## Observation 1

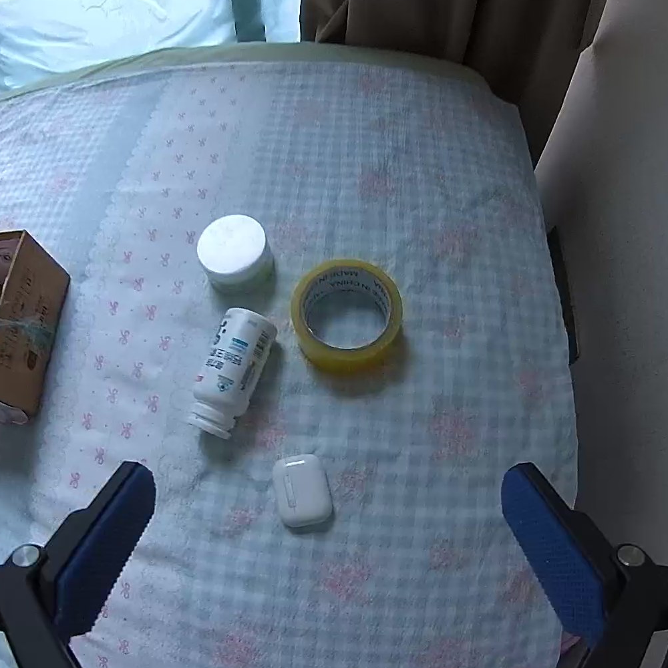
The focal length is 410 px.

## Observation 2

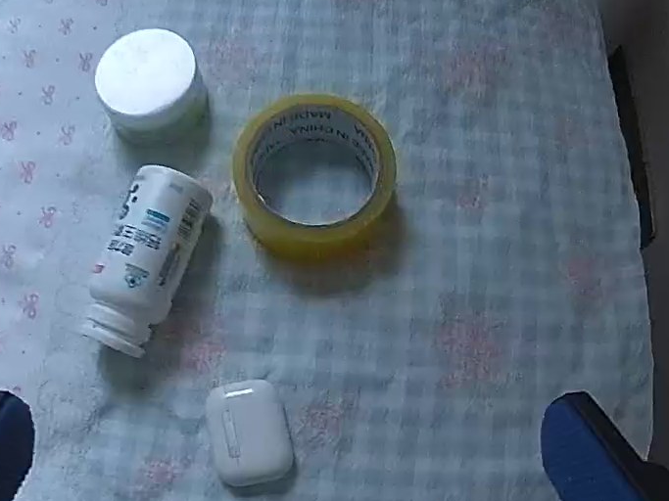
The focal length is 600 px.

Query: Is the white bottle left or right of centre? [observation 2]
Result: left
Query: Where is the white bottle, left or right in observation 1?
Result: left
